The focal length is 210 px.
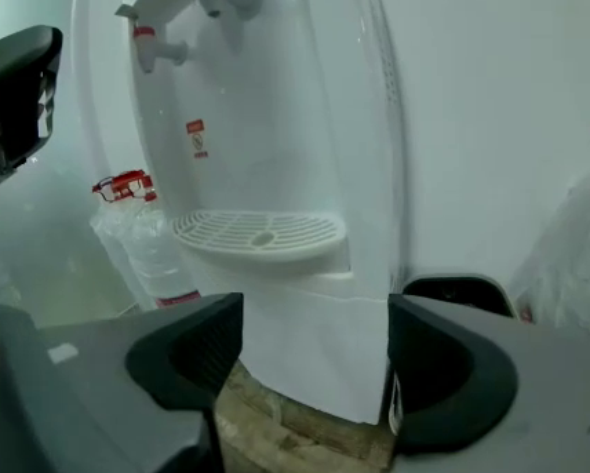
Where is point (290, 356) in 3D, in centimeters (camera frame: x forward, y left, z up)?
(29.9, 0.9, -17.8)

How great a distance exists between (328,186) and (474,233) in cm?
33.3

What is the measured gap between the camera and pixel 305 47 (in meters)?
0.111

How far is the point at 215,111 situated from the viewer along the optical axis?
0.181 m

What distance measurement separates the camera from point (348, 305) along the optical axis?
17.9 centimetres

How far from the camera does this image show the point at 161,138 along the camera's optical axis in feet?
0.747

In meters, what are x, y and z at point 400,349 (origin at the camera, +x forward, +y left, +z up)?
(0.086, -0.046, -0.053)

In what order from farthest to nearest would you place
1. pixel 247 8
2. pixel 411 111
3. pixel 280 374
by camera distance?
pixel 280 374 > pixel 411 111 > pixel 247 8

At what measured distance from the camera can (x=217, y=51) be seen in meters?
0.146

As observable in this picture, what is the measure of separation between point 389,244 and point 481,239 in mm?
318

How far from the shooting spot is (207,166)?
0.225m

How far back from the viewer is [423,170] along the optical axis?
30.3 centimetres

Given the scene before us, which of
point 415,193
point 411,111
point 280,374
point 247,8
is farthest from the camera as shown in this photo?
point 280,374

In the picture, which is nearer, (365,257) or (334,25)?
(334,25)

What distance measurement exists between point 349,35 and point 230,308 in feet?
0.500

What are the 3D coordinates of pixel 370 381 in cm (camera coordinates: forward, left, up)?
(23.8, -8.9, -18.6)

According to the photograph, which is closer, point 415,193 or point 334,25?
point 334,25

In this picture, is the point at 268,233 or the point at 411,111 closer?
the point at 268,233

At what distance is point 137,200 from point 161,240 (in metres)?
0.149

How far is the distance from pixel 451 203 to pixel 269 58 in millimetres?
356

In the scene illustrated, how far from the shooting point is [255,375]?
464mm

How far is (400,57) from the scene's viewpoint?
8.98 inches
